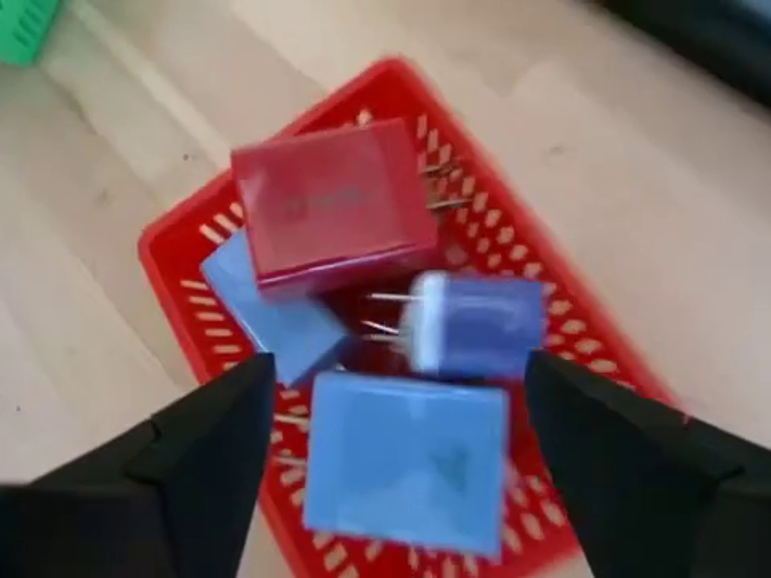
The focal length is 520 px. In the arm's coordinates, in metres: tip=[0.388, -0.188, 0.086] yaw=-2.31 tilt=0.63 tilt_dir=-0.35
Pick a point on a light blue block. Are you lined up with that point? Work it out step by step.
Light blue block: at (408, 458)
Where the gripper would land if it went straight down: (434, 383)
Error right in the picture ≈ -0.008 m
Error up in the picture ≈ -0.021 m
Picture right, in the arm's axes = (cos(yaw), sin(yaw)) = (cos(-2.31), sin(-2.31)) = (-0.674, -0.739)
Picture up, in the arm's axes = (-sin(yaw), cos(yaw)) = (0.739, -0.674)
Move = error right × picture right + error up × picture up = -0.008 × (-0.674, -0.739) + (-0.021) × (0.739, -0.674) = (-0.010, 0.020) m
New position = tip + move = (0.388, -0.188) + (-0.010, 0.020) = (0.378, -0.168) m
Length of the move = √((-0.010)² + 0.020²) = 0.022 m
Lined up (within 0.02 m)? 0.022 ≥ 0.02, so no
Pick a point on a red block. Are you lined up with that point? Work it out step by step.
Red block: at (328, 203)
Where the gripper would land if it went straight down: (434, 383)
Error right in the picture ≈ -0.029 m
Error up in the picture ≈ 0.052 m
Picture right, in the arm's axes = (cos(yaw), sin(yaw)) = (cos(-2.31), sin(-2.31)) = (-0.674, -0.739)
Picture up, in the arm's axes = (-sin(yaw), cos(yaw)) = (0.739, -0.674)
Move = error right × picture right + error up × picture up = -0.029 × (-0.674, -0.739) + 0.052 × (0.739, -0.674) = (0.058, -0.014) m
New position = tip + move = (0.388, -0.188) + (0.058, -0.014) = (0.446, -0.202) m
Length of the move = √(0.058² + (-0.014)²) = 0.060 m
Lined up (within 0.02 m)? 0.060 ≥ 0.02, so no
